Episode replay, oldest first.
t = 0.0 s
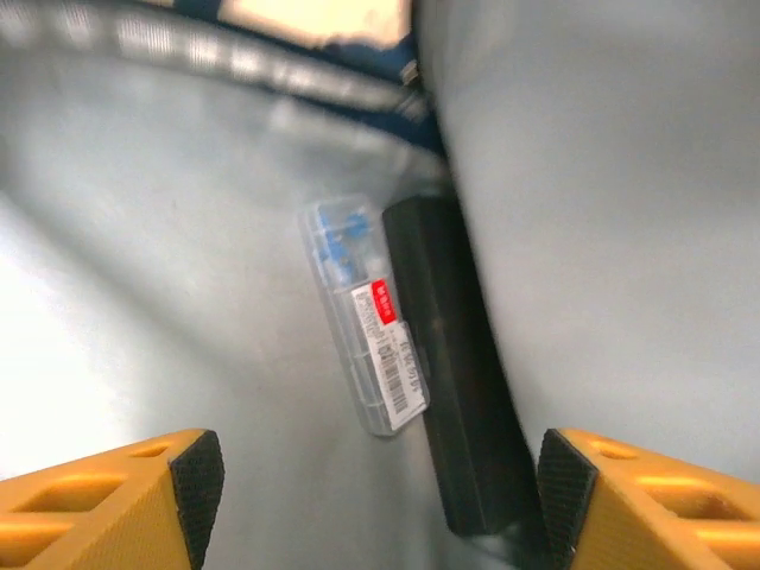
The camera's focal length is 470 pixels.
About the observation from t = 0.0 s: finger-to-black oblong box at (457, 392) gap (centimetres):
16.4
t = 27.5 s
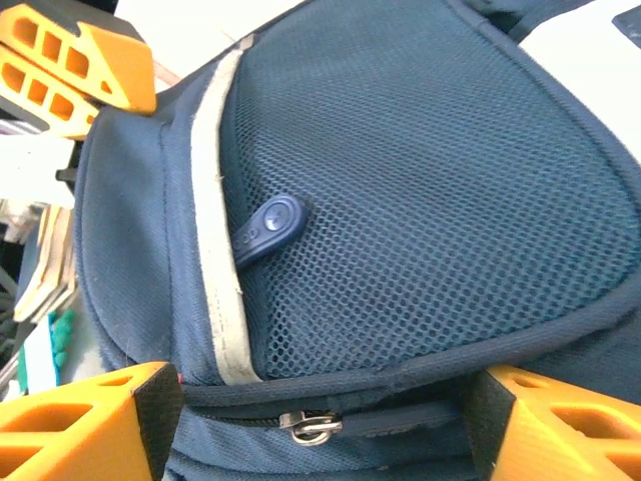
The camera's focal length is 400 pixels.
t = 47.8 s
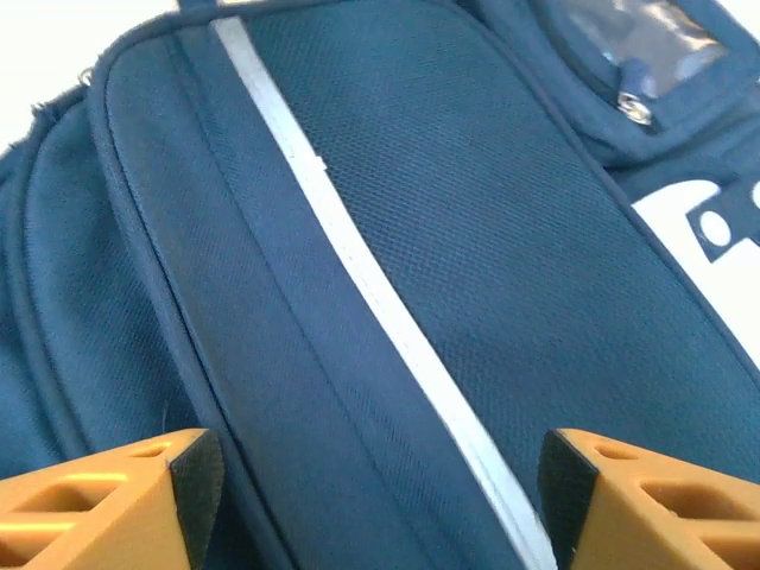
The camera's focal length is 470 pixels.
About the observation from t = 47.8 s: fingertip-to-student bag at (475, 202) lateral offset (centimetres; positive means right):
+3.1
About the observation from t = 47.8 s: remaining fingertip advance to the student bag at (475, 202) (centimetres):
8.1
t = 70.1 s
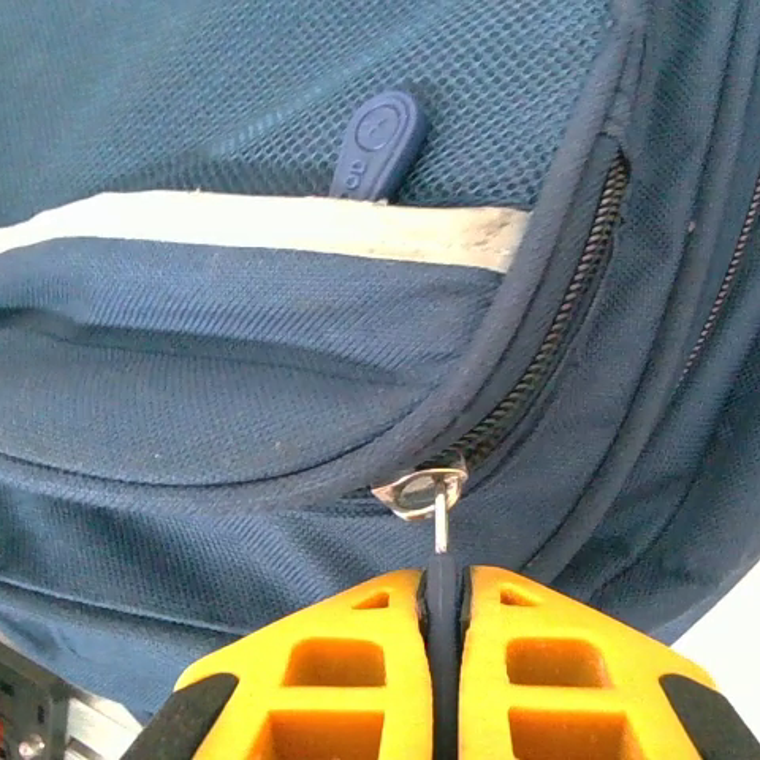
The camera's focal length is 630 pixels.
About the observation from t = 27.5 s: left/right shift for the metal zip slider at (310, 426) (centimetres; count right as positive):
-0.2
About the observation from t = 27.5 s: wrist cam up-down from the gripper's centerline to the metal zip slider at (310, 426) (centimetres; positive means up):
-0.8
